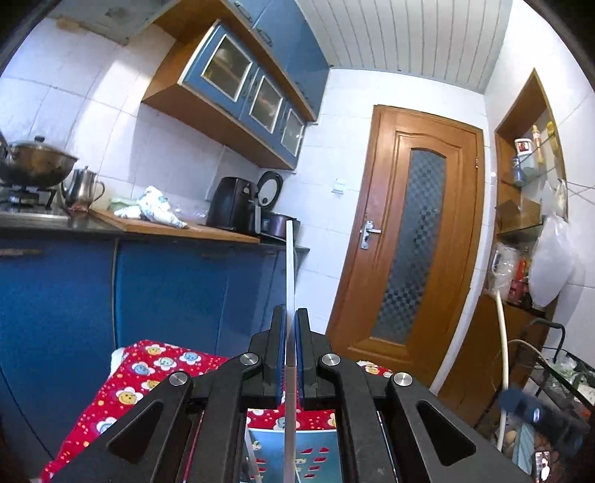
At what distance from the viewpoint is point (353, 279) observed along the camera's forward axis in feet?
4.66

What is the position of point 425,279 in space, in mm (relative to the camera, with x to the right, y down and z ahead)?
(836, 157, 1271)

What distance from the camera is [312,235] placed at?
1564 millimetres

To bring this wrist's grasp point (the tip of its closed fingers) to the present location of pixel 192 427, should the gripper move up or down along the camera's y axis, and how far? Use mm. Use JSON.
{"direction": "down", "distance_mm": 25}

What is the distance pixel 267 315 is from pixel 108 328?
93.3cm

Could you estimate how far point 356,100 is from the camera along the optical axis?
4.701 ft

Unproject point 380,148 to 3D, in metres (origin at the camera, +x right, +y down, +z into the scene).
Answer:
(0.593, -0.716, 1.356)

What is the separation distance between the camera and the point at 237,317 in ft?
3.29

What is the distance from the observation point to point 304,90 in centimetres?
122.8

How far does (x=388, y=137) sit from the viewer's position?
4.377ft

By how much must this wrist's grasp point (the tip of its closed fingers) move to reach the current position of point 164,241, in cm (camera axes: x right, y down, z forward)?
(-34.5, -7.0, 42.4)

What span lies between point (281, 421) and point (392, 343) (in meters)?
1.30

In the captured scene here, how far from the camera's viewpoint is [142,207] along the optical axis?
1.828 ft

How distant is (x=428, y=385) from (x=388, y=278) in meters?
0.86

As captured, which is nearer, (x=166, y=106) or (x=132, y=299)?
(x=132, y=299)

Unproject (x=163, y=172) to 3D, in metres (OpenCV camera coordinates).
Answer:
(-0.646, -0.412, 0.964)

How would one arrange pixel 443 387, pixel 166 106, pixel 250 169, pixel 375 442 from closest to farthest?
pixel 375 442, pixel 166 106, pixel 443 387, pixel 250 169

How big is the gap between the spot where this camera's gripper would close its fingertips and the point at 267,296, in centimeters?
112.6

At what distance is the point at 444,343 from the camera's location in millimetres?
1190

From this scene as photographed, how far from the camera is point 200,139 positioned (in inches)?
43.71

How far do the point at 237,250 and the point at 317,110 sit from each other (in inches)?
50.89

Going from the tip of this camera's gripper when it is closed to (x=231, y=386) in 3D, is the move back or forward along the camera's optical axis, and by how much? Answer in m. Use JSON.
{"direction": "back", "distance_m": 0.064}

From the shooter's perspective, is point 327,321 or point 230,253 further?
point 327,321

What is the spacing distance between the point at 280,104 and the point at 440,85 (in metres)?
1.35

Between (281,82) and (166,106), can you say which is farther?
(281,82)

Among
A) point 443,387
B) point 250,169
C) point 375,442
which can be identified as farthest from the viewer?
point 250,169

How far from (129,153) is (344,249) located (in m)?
1.35
